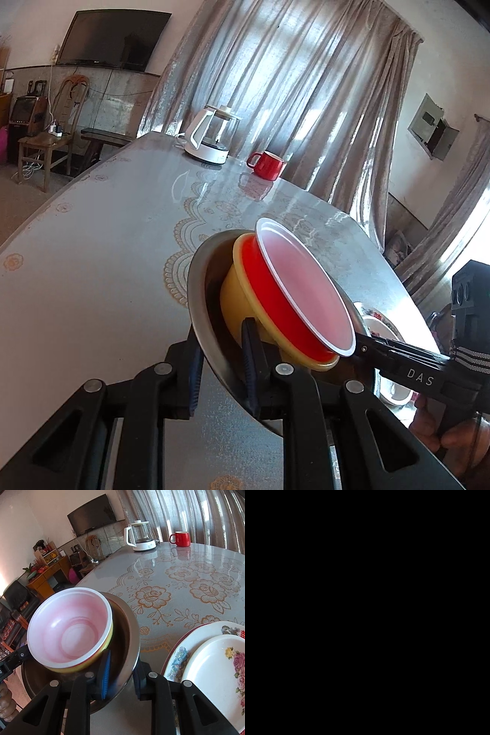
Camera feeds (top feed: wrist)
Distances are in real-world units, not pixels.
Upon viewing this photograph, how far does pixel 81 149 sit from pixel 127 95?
0.644 meters

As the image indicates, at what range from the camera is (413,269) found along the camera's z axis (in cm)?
206.3

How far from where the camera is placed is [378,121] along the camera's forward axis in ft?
5.050

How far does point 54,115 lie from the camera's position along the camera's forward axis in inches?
51.71

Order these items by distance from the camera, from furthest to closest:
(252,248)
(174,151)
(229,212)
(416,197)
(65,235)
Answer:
(416,197)
(174,151)
(229,212)
(65,235)
(252,248)

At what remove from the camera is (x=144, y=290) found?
0.716ft

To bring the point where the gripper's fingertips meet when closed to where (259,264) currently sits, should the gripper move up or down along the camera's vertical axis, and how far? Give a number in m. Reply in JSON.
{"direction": "up", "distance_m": 0.034}

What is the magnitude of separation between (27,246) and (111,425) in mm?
242

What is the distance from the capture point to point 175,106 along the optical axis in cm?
155.9

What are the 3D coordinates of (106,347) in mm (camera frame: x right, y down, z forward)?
(-113, 84, 153)

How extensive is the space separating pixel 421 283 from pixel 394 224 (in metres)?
0.845

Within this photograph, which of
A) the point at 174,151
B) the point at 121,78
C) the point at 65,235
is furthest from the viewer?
the point at 121,78

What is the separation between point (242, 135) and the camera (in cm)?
173.6

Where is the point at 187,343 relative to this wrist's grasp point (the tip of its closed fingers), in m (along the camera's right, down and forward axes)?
(-0.013, -0.002, -0.034)

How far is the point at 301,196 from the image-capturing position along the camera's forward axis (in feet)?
2.742

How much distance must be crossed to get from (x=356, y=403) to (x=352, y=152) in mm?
2054

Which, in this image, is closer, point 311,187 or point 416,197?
point 311,187

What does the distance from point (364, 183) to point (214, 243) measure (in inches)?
81.29

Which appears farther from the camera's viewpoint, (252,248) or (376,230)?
(376,230)

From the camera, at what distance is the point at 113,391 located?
0.060 metres

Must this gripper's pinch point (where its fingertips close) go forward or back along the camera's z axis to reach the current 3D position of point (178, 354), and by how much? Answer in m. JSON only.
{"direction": "back", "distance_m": 0.043}

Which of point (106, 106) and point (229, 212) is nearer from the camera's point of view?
point (229, 212)

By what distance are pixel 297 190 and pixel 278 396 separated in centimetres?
88.8

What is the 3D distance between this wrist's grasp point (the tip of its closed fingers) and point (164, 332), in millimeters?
98

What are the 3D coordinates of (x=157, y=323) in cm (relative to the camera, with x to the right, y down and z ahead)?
(-8.1, 7.3, 19.7)

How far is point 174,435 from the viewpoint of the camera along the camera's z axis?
0.123 meters

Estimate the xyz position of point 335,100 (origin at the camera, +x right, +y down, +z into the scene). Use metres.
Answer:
(0.769, -1.201, 1.548)
